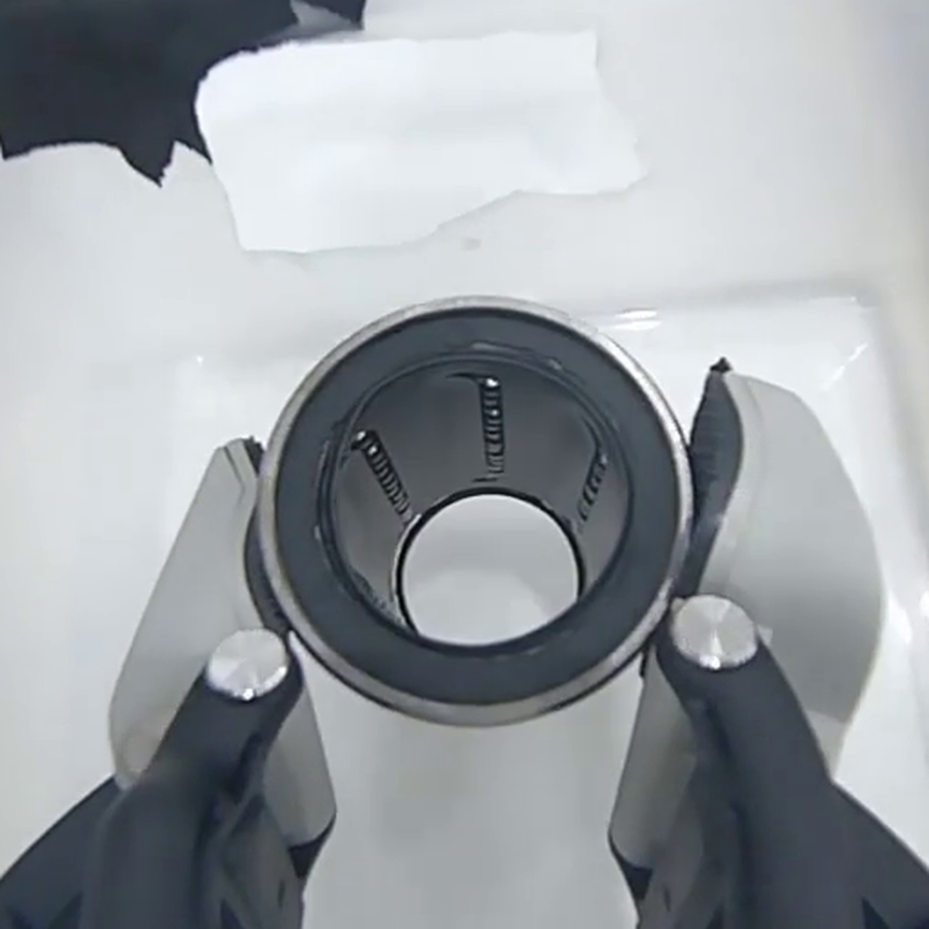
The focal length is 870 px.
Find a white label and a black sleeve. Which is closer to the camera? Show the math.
White label: at (426, 140), depth ≈ 14.8 cm
Black sleeve: at (475, 539), depth ≈ 19.7 cm
Compare the depths: 14.8 < 19.7
Closer: white label
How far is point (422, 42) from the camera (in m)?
0.128
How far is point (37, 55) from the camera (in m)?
0.125
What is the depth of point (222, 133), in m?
0.142
